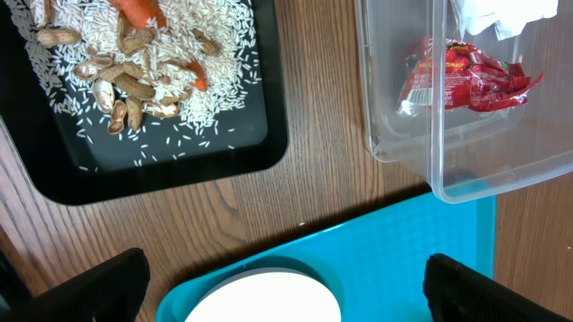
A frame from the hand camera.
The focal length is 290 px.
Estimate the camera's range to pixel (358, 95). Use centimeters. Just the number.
28.2
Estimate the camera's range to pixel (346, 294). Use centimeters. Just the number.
36.0
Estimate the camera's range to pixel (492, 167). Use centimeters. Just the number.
25.5
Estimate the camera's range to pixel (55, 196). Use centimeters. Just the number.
21.2
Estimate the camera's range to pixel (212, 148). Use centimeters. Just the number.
26.3
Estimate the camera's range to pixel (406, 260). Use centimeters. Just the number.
36.9
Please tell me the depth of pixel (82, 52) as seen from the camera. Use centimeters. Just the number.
21.4
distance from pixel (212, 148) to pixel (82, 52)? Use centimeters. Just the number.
12.0
